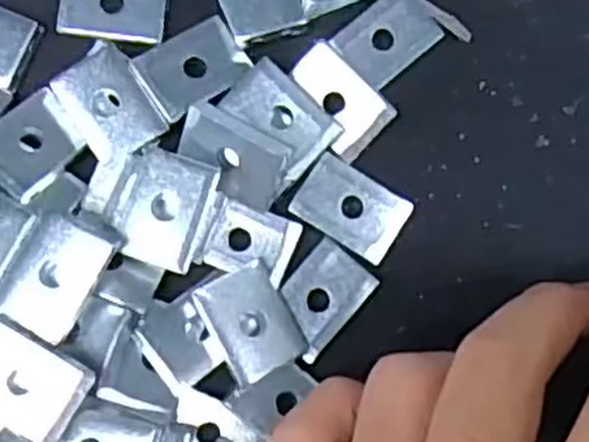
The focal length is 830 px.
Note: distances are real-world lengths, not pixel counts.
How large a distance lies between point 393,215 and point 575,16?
3.05 inches

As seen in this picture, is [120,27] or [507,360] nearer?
[507,360]

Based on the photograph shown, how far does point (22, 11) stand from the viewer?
0.725ft

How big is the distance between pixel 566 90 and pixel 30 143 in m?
0.146

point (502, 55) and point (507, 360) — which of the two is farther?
point (502, 55)

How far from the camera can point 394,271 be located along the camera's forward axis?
0.223m

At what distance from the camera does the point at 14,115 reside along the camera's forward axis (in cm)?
21.4

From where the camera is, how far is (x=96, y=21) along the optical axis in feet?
0.723

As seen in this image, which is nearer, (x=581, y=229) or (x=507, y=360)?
(x=507, y=360)

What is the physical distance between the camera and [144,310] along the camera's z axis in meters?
0.210

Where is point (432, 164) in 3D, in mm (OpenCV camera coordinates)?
(38, -16, 225)

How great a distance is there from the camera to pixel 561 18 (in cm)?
22.9

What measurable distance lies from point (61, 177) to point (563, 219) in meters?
0.135

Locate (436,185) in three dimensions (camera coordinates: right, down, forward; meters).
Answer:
(0.039, -0.010, 0.225)

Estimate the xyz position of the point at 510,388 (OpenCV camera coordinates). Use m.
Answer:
(0.045, 0.034, 0.170)

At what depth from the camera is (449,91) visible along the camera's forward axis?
226 mm

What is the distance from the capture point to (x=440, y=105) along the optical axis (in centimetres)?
22.6

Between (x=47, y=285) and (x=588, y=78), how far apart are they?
15.4 centimetres

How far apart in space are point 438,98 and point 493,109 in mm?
16

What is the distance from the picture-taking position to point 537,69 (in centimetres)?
22.8

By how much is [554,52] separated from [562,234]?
0.051 meters
